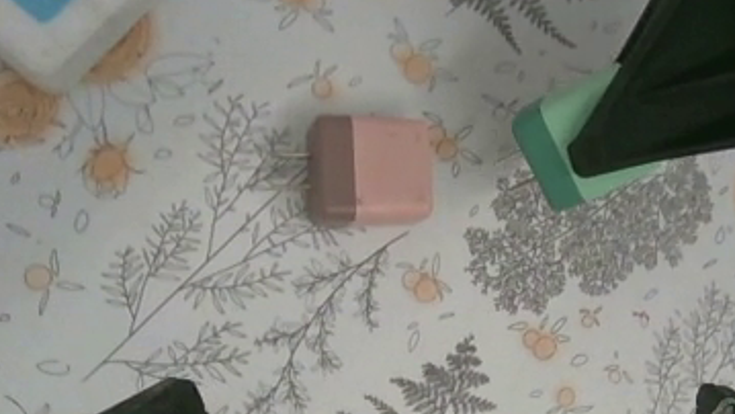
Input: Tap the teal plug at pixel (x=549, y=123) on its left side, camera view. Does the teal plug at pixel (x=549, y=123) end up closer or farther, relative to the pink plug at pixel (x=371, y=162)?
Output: Farther
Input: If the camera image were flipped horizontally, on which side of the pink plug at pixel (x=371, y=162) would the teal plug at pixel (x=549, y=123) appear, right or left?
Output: Left
